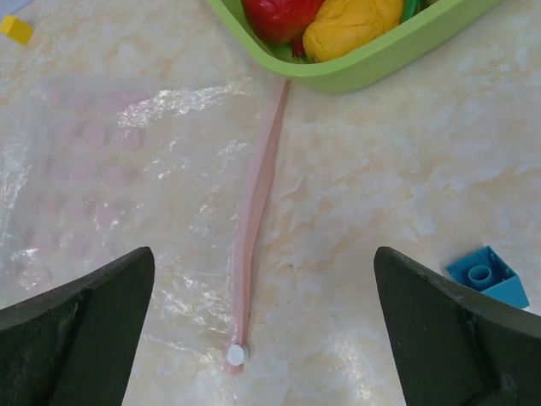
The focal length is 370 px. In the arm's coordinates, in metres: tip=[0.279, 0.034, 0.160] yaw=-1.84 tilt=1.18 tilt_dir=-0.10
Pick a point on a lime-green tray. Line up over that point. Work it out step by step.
Lime-green tray: at (344, 74)
Spot straight below the gripper: (339, 279)
Error right in the picture ≈ 0.023 m
Error up in the picture ≈ 0.133 m
Picture right, in the arm's axes = (cos(yaw), sin(yaw)) = (cos(-1.84), sin(-1.84)) = (-0.266, -0.964)
Picture up, in the arm's axes = (-sin(yaw), cos(yaw)) = (0.964, -0.266)
Move = error right × picture right + error up × picture up = 0.023 × (-0.266, -0.964) + 0.133 × (0.964, -0.266) = (0.122, -0.058) m
New position = tip + move = (0.279, 0.034) + (0.122, -0.058) = (0.401, -0.024) m
Length of the move = √(0.122² + (-0.058)²) = 0.135 m
Lined up to begin with (within 0.02 m)? 0.135 ≥ 0.02, so no
